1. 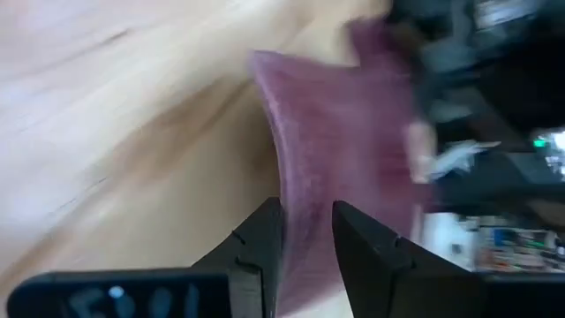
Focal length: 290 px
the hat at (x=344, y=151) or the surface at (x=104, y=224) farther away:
the hat at (x=344, y=151)
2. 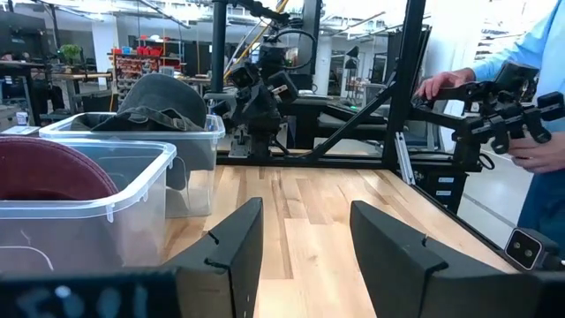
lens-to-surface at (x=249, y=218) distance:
9 cm
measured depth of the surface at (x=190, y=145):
49 cm
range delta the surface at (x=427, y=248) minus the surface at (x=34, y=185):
-20 cm
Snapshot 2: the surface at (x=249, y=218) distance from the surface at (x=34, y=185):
29 cm
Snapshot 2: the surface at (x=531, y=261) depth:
42 cm
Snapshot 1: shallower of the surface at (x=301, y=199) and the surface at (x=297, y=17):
the surface at (x=301, y=199)
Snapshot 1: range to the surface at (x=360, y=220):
9 cm
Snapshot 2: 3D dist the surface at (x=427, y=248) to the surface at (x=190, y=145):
46 cm
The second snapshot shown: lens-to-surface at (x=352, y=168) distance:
90 cm
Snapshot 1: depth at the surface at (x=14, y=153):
9 cm
